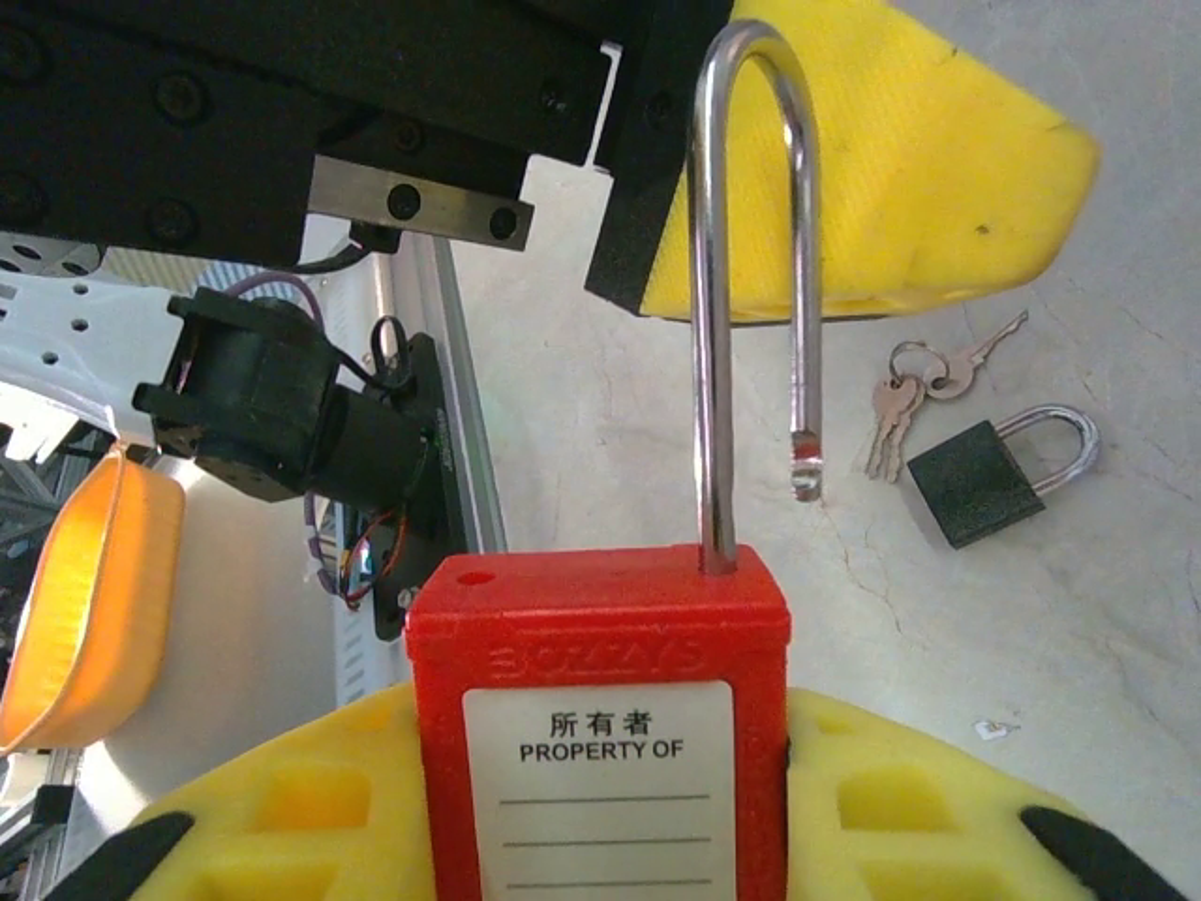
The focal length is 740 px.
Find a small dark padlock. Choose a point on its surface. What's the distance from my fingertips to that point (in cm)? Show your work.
Where the fingertips would meet: at (603, 731), depth: about 9.3 cm
Small dark padlock: at (978, 492), depth: about 22.2 cm
Forward = object depth - fingertip depth = 22.2 - 9.3 = 12.9 cm
Right of the fingertips: about 11.6 cm
Down from the fingertips: about -2.3 cm
Total distance = sqrt(forward^2 + right^2 + down^2) = sqrt(12.9^2 + 11.6^2 + (-2.3)^2) = 17.5 cm
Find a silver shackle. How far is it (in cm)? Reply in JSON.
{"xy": [744, 42], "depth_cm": 8.1}
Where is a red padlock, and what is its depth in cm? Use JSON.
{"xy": [603, 686], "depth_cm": 7.2}
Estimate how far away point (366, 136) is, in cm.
11.4
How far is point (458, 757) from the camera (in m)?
0.073
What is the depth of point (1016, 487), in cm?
21.6
